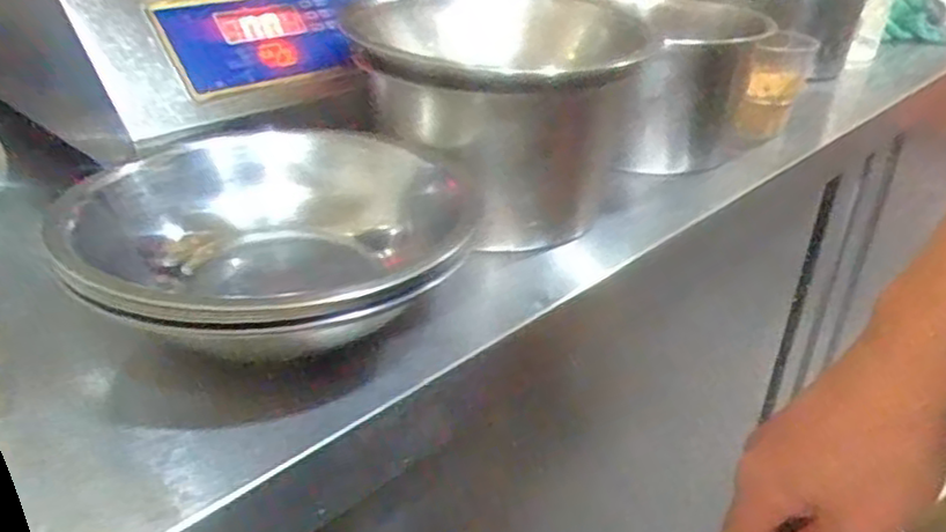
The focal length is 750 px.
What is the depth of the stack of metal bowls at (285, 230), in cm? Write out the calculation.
Opposite edges: (43, 241), (474, 219)
Physical size ≈ 18.6 cm
Apparent size = √((474 - 43)² + (241 - 219)²) = 432 px
Depth = focal length × physical size / apparent size = 750 × 18.6 / 432 = 32.3 cm
